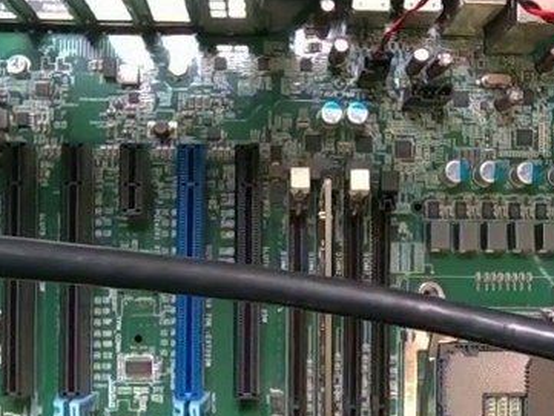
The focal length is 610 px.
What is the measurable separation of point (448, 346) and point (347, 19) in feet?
0.417

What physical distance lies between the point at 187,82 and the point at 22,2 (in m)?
0.061

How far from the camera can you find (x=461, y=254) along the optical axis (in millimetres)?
225

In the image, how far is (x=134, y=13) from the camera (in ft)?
0.709

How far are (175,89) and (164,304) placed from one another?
0.080m

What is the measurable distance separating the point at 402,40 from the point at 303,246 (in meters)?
0.086

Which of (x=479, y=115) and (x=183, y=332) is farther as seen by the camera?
(x=479, y=115)

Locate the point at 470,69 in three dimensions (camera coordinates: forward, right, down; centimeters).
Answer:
(23.3, 7.3, -5.2)

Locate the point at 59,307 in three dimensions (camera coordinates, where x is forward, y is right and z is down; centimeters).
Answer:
(21.6, -7.9, 3.6)

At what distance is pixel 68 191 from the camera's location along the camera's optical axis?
0.706 ft

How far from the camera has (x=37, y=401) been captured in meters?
0.214

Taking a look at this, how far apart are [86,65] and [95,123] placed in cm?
2.2

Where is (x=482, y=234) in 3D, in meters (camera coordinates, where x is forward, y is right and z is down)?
(0.223, 0.076, 0.010)

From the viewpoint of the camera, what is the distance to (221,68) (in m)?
0.231

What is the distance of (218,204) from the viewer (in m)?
0.224

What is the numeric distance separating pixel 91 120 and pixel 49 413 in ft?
0.356

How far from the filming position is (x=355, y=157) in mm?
228

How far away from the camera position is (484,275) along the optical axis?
224 millimetres

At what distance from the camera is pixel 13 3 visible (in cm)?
21.3
